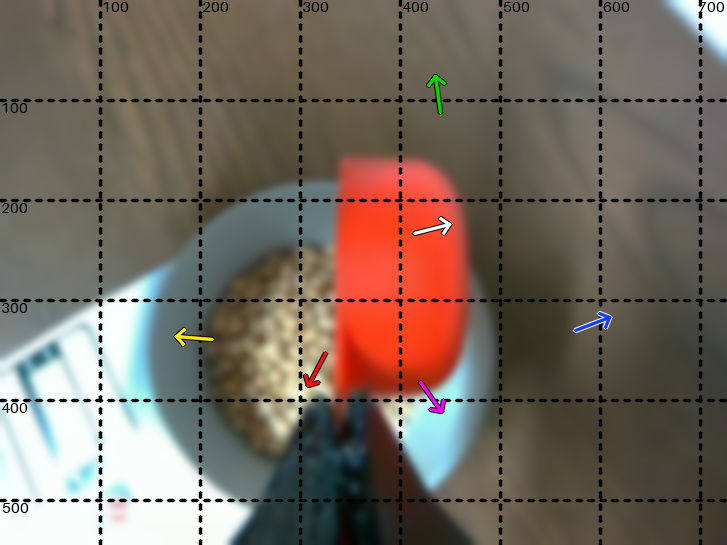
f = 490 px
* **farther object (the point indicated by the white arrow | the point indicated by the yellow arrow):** The point indicated by the yellow arrow.
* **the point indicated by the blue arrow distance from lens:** 10.6 inches.
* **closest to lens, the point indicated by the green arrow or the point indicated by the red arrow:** The point indicated by the red arrow.
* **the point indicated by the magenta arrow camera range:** 7.5 inches.
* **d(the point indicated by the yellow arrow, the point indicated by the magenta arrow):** 4.1 inches.
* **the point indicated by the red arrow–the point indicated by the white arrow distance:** 4.4 inches.
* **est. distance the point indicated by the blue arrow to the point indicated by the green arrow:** 6.8 inches.
